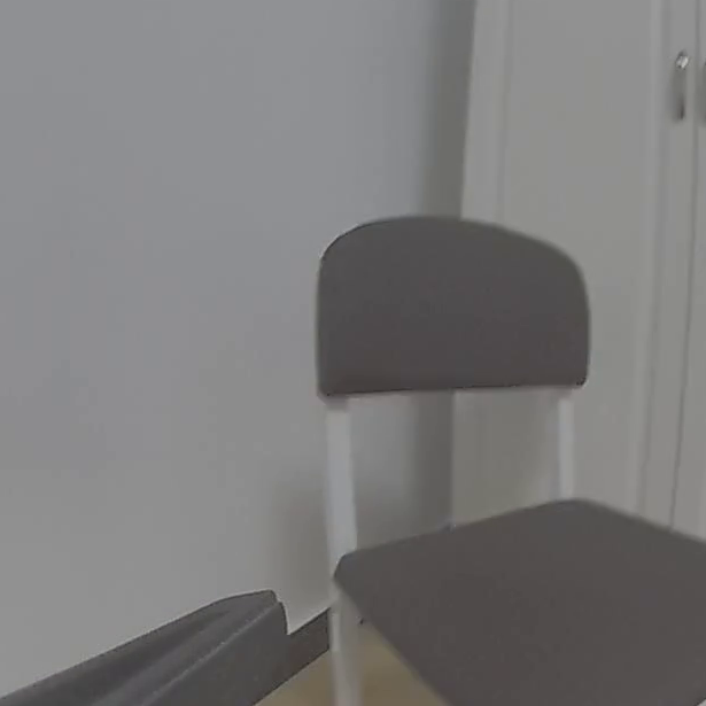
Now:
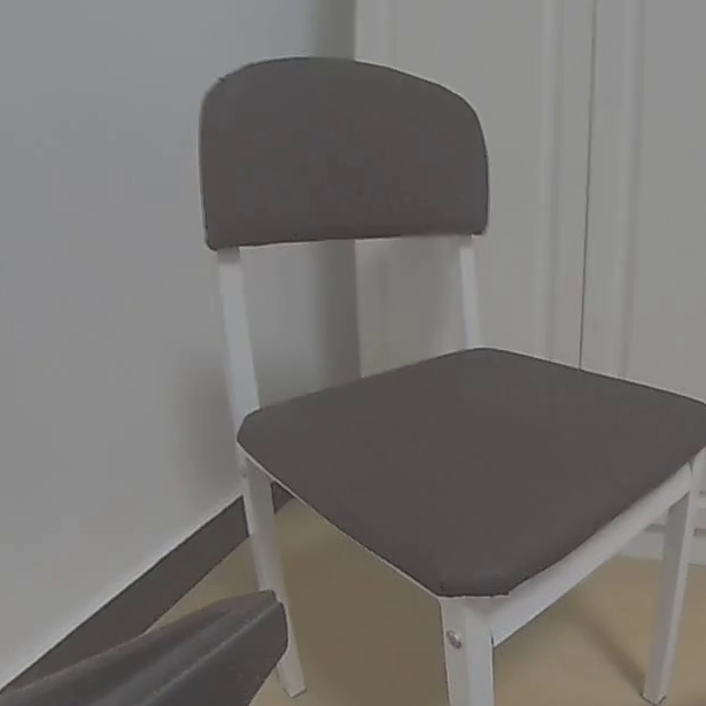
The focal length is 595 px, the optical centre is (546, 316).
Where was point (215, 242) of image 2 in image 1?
[325, 392]
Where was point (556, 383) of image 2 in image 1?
[648, 546]
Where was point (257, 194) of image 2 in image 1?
[367, 348]
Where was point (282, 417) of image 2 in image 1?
[378, 560]
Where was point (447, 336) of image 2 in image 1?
[540, 484]
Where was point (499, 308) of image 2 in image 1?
[594, 459]
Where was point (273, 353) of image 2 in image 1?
[367, 479]
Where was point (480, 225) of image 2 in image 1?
[579, 378]
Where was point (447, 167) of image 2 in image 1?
[549, 325]
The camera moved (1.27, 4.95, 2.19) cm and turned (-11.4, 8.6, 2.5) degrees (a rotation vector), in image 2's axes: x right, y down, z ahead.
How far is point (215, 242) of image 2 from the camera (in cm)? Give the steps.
Same point in image 1: (325, 392)
Lens distortion: too large to triangulate
Depth ≈ 53.7 cm
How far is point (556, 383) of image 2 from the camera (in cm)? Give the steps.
Same point in image 1: (648, 546)
Lens distortion: too large to triangulate
Depth ≈ 68.3 cm
